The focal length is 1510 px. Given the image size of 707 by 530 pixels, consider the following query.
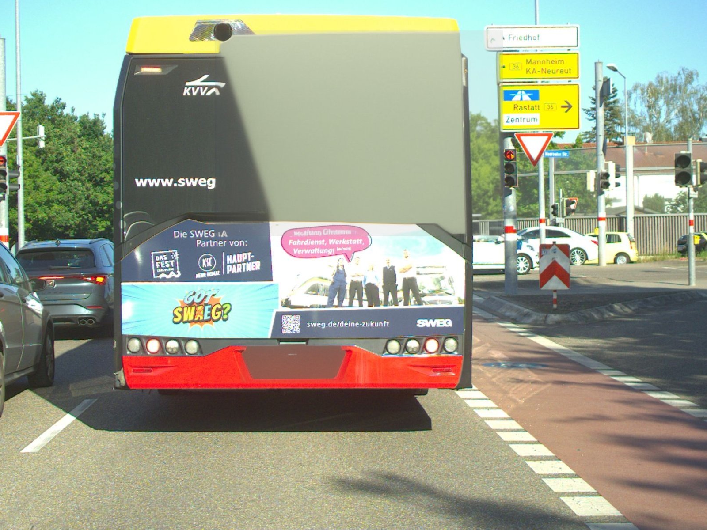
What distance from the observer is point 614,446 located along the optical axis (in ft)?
35.5

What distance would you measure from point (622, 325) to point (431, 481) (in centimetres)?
1509

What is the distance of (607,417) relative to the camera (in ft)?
41.2

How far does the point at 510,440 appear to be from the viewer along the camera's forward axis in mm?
11070

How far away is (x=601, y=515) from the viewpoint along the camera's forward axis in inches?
324

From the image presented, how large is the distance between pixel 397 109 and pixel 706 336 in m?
12.3

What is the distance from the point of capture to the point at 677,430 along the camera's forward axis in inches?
458

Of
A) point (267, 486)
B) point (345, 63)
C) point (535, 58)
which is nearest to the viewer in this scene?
point (267, 486)

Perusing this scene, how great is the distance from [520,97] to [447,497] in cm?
2412

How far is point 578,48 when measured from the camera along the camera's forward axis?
106ft

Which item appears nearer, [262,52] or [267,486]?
[267,486]

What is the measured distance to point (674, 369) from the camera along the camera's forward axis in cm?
1694

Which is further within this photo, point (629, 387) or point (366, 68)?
point (629, 387)

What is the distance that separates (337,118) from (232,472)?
101 inches

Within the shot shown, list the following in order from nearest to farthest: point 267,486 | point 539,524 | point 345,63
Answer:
point 539,524 < point 267,486 < point 345,63

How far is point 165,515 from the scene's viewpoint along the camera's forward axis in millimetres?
8203

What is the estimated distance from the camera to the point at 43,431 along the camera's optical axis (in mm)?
11639

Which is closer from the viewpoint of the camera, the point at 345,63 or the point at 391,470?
the point at 391,470

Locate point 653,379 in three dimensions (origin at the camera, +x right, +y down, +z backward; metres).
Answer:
(3.10, 1.17, -15.73)

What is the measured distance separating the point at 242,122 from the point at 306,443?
7.66 ft

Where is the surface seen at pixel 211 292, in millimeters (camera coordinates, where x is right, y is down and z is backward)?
(-986, 188, -10513)

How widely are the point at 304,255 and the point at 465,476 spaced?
2.25m

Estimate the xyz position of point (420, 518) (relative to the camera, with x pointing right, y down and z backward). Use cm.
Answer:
(36, 136, -815)
